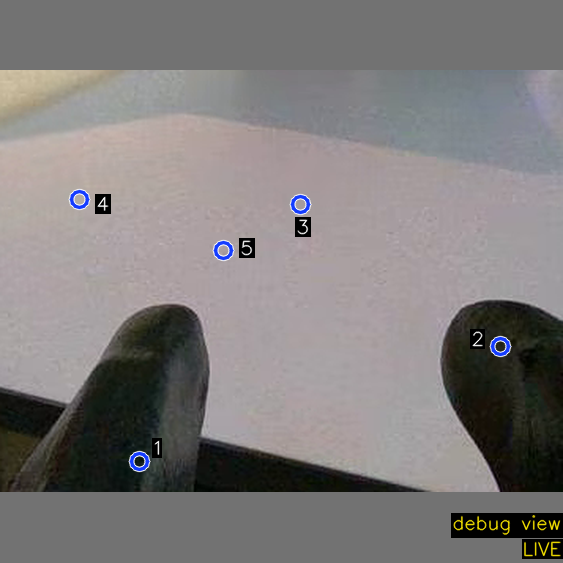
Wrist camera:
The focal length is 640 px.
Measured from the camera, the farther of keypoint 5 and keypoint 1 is keypoint 5.
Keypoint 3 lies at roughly 359 mm from the camera.
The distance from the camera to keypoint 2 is 85 mm.
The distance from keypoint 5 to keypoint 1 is 245 mm.
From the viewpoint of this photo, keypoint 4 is 338 mm away.
